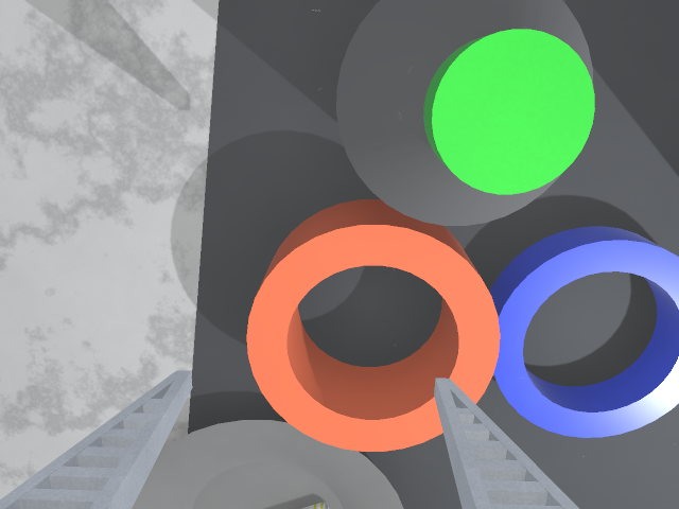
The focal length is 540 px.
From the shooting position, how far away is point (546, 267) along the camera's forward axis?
0.826ft

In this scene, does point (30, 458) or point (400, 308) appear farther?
point (30, 458)

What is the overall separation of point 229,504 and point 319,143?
0.219 metres

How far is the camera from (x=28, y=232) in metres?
0.279

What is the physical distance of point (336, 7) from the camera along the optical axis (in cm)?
24.2

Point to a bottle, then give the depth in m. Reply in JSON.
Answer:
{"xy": [473, 104], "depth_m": 0.101}

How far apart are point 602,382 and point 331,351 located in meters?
0.148

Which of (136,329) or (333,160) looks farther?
(136,329)

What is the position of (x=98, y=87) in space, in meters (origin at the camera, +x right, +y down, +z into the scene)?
(-0.113, -0.079, 0.255)

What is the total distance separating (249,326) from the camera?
239 millimetres

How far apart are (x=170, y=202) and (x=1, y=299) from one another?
0.362 ft

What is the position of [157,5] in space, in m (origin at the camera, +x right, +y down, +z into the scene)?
(-0.082, -0.112, 0.244)

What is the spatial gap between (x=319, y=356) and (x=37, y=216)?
161mm

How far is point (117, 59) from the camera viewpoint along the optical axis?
251mm

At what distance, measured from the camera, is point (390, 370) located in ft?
0.952

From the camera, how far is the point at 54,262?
284 mm

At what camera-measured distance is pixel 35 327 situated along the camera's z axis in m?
0.296

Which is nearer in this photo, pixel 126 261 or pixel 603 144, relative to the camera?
pixel 603 144
